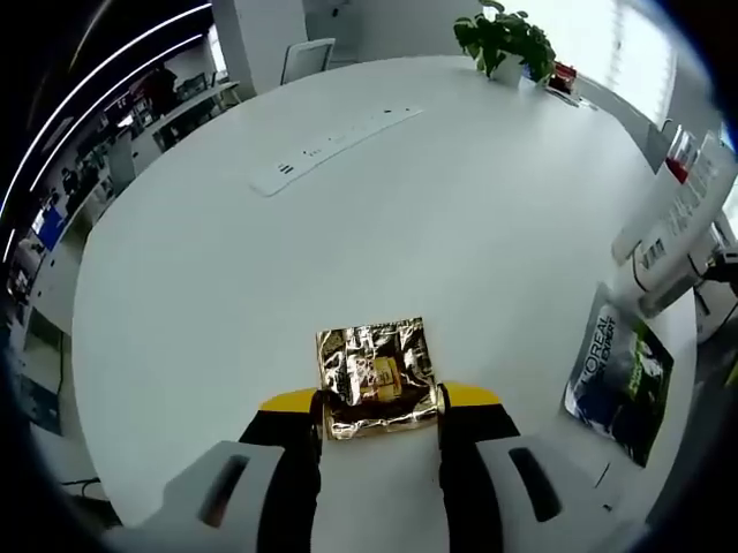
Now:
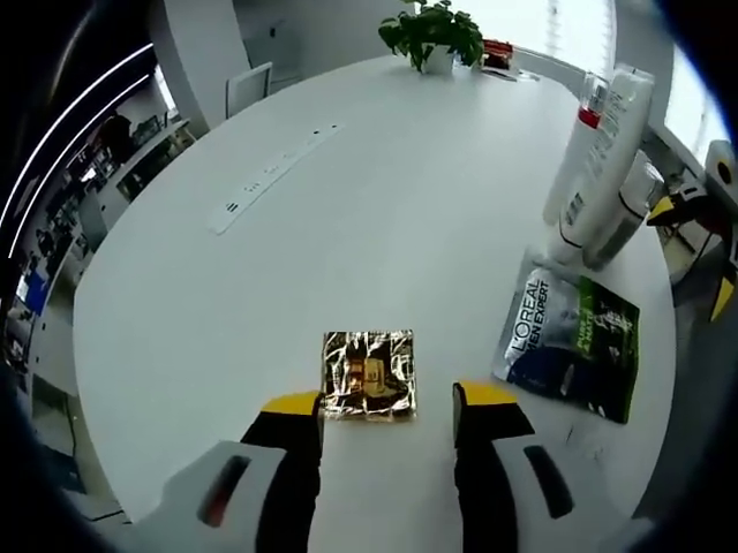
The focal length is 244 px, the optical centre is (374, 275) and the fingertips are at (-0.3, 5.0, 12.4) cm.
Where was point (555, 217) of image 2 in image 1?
[623, 255]
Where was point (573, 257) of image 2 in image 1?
[636, 300]
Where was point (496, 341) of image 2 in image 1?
[568, 372]
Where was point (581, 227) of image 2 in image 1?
[656, 273]
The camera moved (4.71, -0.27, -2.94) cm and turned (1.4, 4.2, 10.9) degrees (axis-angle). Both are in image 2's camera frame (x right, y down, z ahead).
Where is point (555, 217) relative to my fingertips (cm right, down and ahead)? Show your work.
Match in image 1: (623, 255)
Lens distortion: too large to triangulate
Estimated depth ~ 19.5 cm
Right of the camera ~ 18.6 cm
Down from the camera ~ -6.0 cm
From the fingertips = (right, down, depth) - fingertips = (18.6, -6.0, 19.5) - (-0.3, 5.0, 12.4) = (18.9, -11.0, 7.1) cm
If I closed now, would that point be between the fingertips? no
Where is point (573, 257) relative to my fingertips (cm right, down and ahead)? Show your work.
Match in image 1: (636, 300)
Lens distortion: too large to triangulate
Estimated depth ~ 16.3 cm
Right of the camera ~ 17.7 cm
Down from the camera ~ -1.6 cm
From the fingertips = (right, down, depth) - fingertips = (17.7, -1.6, 16.3) - (-0.3, 5.0, 12.4) = (18.0, -6.6, 3.9) cm
If I closed now, would that point be between the fingertips? no
